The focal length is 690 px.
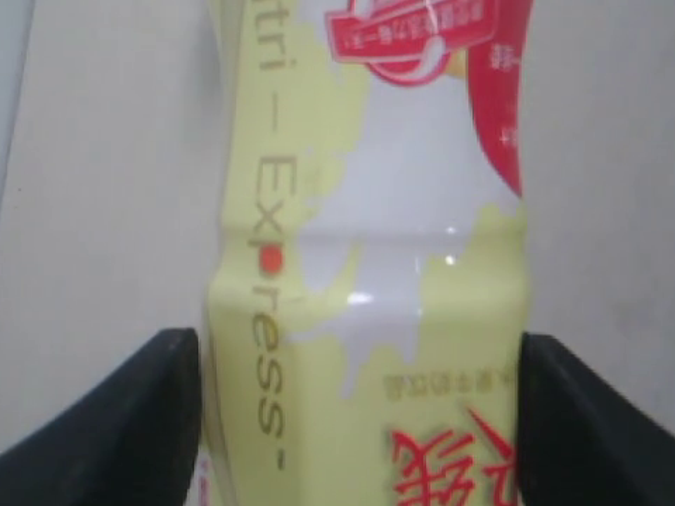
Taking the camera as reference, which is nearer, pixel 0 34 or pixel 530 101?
pixel 530 101

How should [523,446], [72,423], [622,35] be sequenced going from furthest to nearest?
[622,35], [523,446], [72,423]

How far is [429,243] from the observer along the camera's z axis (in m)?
0.092

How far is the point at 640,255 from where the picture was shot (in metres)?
0.276

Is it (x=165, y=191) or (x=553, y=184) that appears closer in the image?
(x=553, y=184)

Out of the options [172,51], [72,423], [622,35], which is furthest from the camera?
[172,51]

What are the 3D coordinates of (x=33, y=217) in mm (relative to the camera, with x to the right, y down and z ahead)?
(-186, -22, 431)

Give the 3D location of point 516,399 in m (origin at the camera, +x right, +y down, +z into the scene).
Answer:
(0.028, 0.023, 0.111)

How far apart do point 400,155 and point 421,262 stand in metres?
0.015

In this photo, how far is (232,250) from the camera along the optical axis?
98 millimetres

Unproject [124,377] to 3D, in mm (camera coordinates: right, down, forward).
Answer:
(-30, 17, 99)

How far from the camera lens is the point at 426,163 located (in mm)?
92

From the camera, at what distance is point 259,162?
0.308 ft

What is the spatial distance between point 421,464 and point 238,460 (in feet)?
0.086

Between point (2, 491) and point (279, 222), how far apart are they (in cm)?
4.3

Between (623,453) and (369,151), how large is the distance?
0.047 meters

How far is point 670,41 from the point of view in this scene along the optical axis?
0.254 metres

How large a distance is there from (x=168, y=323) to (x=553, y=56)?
25.1 centimetres

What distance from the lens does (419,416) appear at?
0.308 ft

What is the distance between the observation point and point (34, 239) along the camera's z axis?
434mm

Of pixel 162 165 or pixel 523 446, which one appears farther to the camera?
pixel 162 165

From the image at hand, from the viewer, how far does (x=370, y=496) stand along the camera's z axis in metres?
0.094

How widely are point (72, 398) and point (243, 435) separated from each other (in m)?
0.383
